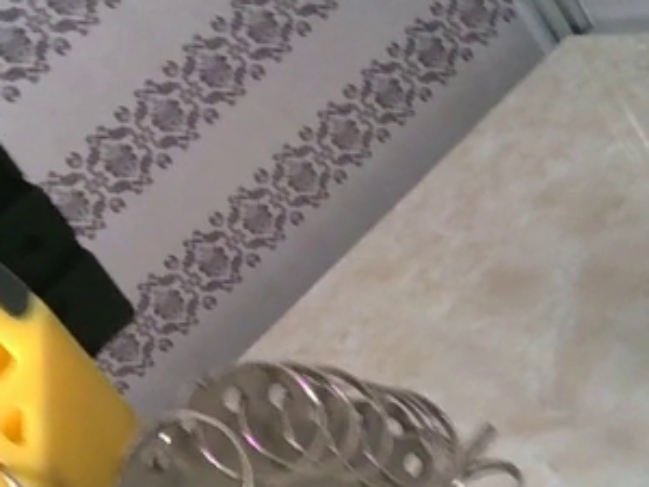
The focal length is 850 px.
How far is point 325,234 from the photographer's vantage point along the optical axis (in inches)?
34.07

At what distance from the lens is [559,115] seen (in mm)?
769

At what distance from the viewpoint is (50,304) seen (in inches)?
7.94

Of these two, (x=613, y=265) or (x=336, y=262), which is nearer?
(x=613, y=265)

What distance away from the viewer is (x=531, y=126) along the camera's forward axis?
30.82 inches

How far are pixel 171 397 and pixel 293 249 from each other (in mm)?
191

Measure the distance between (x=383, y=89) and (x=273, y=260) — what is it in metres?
0.200

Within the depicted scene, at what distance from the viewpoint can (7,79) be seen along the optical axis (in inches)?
28.24

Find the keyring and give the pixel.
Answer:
(364, 420)

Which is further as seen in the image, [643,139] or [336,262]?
[336,262]

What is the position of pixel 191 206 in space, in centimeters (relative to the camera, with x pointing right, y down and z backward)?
(-12.7, -3.4, -80.6)

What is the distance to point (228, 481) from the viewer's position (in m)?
0.138

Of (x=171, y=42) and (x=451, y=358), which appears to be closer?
(x=451, y=358)

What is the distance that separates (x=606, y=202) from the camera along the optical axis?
2.074 ft

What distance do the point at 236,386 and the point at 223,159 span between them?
681mm

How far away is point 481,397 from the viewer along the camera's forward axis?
556mm

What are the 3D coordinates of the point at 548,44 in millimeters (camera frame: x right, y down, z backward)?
(227, -203, -919)

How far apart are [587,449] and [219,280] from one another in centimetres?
44.1
